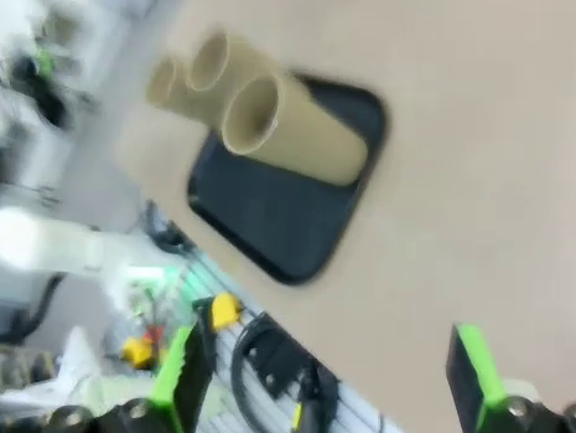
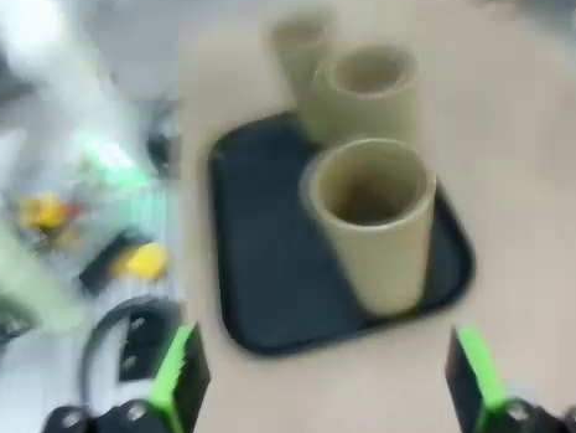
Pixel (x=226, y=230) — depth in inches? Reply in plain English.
Its depth is about 20.8 inches.
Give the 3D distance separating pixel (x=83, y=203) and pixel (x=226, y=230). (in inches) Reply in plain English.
Around 17.5 inches, point to point.
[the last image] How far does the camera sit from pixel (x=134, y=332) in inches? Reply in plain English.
I'd say 25.0 inches.
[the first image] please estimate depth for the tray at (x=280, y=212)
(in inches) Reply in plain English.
23.6 inches, roughly.
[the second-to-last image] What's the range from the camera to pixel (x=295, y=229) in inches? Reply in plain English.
Around 22.6 inches.
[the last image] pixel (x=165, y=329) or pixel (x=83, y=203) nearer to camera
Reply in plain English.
Pixel (x=165, y=329) is nearer the lens.
